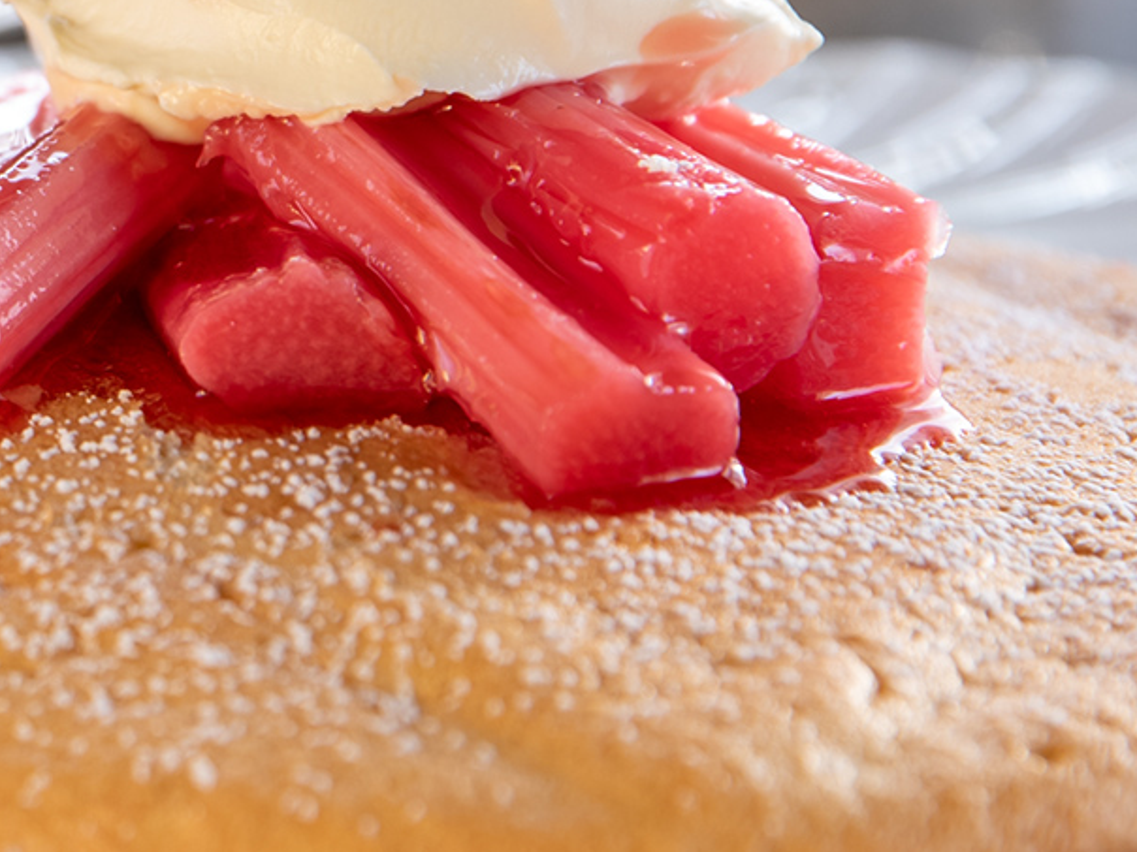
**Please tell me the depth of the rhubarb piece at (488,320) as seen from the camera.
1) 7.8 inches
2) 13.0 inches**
2

